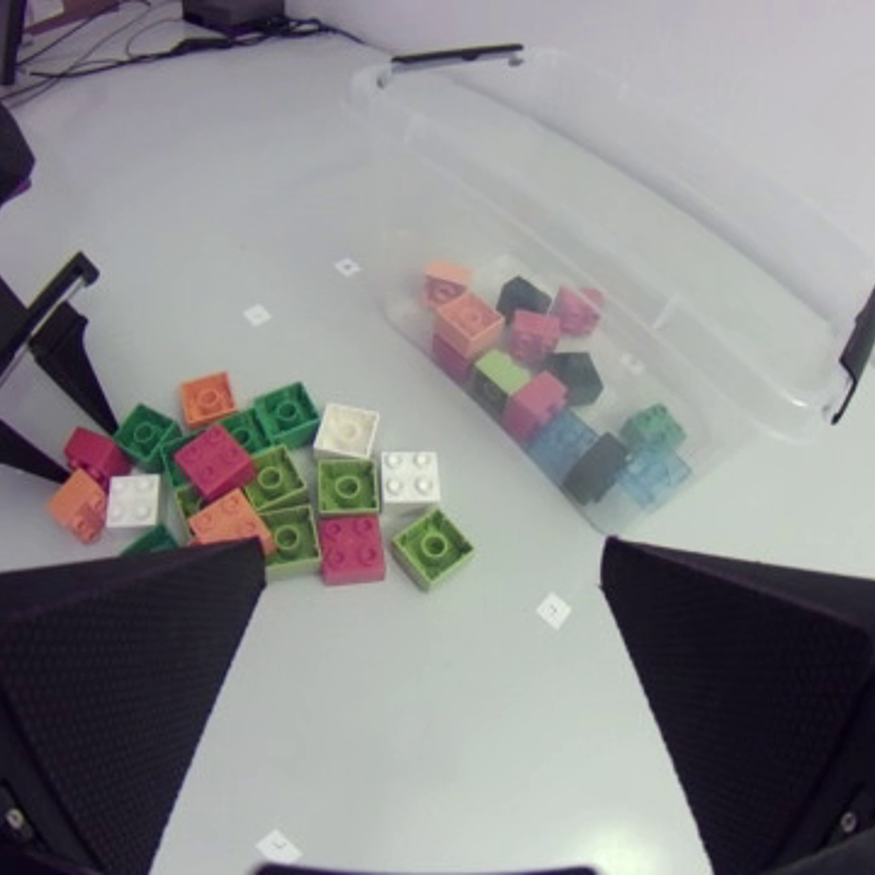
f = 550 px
Q: When the lime green brick at (431, 548) is spotted after the orange brick at (227, 521) during a straight side-to-side glance across the photo, toward which side, right or left, is the glance moving?
A: left
B: right
A: B
Q: The orange brick at (227, 521) should sit in the middle of the final image. Trimming is not allowed, only adding canvas: which side, right or left?
A: left
B: right
A: A
